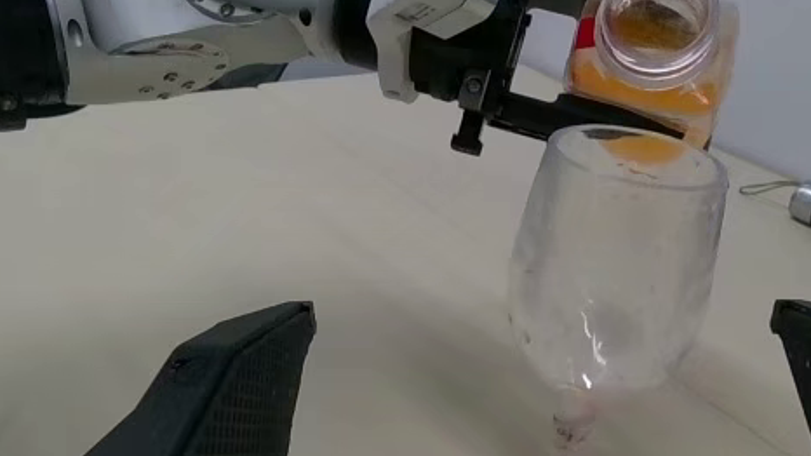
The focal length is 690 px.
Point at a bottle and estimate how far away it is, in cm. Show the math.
Position in the image: (655, 39)
Edges: (581, 17), (731, 67)
Span in pixels = √((731 - 581)² + (67 - 17)²) = 158 px
Physical span ≈ 5.4 cm
Distance = focal length · physical span / span in pixels = 690 · 5.4 / 158 = 23.6 cm
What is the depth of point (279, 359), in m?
0.088
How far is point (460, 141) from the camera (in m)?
0.274
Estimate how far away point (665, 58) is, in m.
0.229
